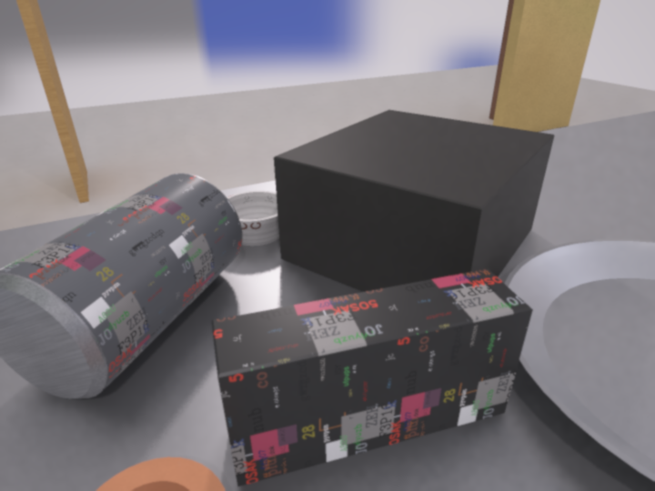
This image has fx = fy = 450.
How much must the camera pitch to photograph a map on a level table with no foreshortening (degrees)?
60°

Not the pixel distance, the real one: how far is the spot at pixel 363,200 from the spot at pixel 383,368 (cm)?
10.9 cm

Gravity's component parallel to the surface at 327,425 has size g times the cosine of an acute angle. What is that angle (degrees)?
0°

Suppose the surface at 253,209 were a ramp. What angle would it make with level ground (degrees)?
72°

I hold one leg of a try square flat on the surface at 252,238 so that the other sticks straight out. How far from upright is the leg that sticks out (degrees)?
70°

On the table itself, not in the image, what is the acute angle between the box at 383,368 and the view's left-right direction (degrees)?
16°

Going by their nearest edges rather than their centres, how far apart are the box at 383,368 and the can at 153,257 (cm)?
4.7 cm

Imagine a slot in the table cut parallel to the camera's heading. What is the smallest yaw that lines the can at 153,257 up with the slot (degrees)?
20°

